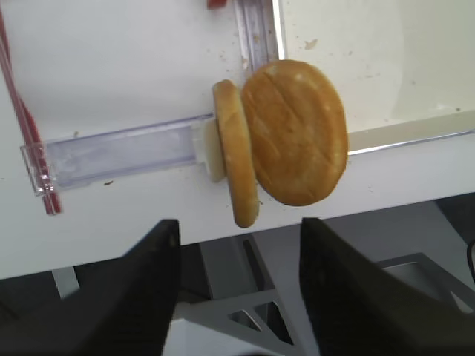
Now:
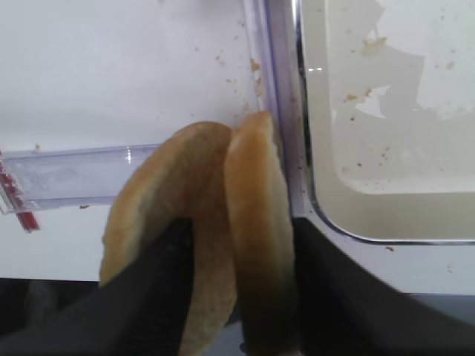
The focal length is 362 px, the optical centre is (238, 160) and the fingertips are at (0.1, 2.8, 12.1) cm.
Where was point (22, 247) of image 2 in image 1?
[46, 231]
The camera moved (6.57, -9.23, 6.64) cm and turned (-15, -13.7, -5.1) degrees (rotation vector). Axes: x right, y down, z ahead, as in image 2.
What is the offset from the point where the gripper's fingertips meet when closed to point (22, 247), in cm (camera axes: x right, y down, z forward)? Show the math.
Match in image 1: (46, 231)
Lens distortion: small
Corrected for the turn = (46, 231) rotated by (15, 13.7, 5.1) degrees = (147, 121)
Disparity in y = 121 - 247 = -126 px
Pixels from centre = 121 - 160 = -39 px
Depth = (focal length * move down - pixels from centre * move ahead) / disparity = (362 * (-9.23) - (-39) * 6.64) / (-126) = (-3341.26 - (-258.96)) / (-126) = -3082.3 / (-126) = 24.5 cm
Right of the camera: about -14.5 cm
Down from the camera: about 5.8 cm
From the fingertips = (right, down, depth) - fingertips = (-14.5, 5.8, 24.5) - (0.1, 2.8, 12.1) = (-14.6, 3.0, 12.4) cm
Would closing now pinch that exact spot? no
